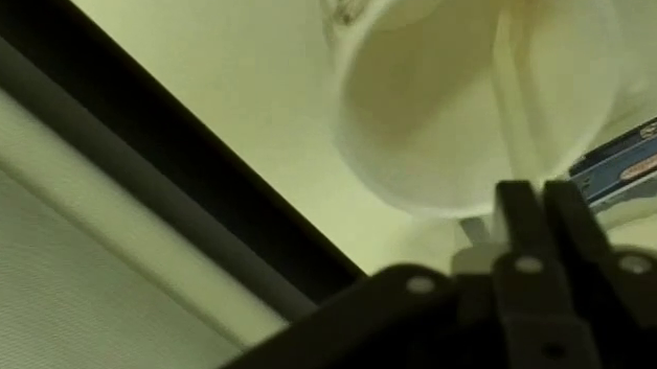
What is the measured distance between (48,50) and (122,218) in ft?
1.051

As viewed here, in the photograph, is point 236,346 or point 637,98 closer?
point 637,98

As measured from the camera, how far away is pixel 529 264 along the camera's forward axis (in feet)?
0.410

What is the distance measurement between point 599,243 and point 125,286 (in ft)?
0.975

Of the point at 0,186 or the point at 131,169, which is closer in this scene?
the point at 0,186

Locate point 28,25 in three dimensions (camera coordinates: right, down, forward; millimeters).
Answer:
(-246, -132, 654)

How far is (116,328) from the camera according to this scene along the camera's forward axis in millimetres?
370

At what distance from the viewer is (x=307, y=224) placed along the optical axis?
407 millimetres

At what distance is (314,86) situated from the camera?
1.139 ft

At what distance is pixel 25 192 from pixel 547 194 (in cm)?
28.3

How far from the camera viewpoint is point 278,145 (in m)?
0.366

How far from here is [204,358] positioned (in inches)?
16.11

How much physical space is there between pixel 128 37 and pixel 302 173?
4.00 inches

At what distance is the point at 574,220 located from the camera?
0.470 feet

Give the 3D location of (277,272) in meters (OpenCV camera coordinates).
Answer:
(-0.052, 0.091, 0.814)

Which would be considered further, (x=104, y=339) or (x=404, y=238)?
(x=404, y=238)

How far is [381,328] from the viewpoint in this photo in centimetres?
10.8

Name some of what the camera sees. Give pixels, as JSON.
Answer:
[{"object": "plastic spoon", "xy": [511, 77]}]
